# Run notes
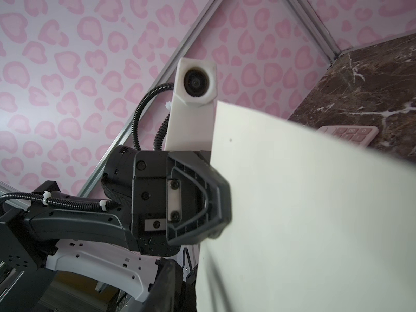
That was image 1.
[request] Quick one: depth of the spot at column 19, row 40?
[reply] About 0.474 meters
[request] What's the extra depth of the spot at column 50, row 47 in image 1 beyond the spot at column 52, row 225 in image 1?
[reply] About 0.247 meters
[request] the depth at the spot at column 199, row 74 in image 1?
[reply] About 0.147 meters
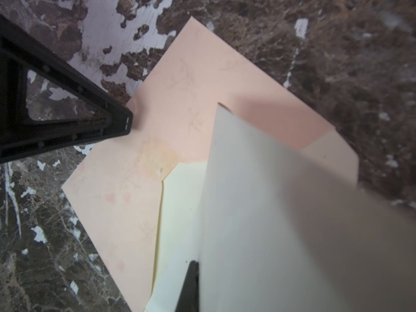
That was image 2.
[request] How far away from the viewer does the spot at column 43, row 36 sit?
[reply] About 0.164 meters
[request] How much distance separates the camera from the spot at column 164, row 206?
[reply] About 0.115 meters
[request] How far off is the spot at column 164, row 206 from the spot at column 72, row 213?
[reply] About 0.083 meters
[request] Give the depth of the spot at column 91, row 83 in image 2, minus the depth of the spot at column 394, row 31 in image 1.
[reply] -0.372 meters
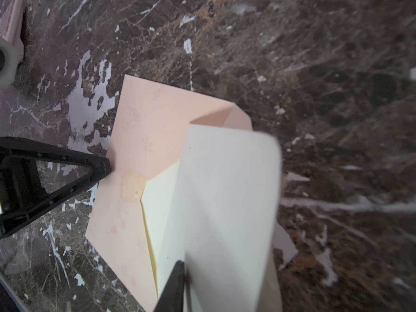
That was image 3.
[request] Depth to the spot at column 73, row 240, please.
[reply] About 0.190 meters
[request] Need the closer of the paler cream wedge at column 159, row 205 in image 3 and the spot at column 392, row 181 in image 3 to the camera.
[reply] The spot at column 392, row 181 in image 3
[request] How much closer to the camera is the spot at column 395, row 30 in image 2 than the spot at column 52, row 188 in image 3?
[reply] 0.124 meters
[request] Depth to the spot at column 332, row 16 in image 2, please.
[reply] About 0.101 meters
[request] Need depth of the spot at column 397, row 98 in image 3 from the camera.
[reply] About 0.079 meters
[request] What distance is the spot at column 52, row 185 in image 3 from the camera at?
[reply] About 0.218 meters
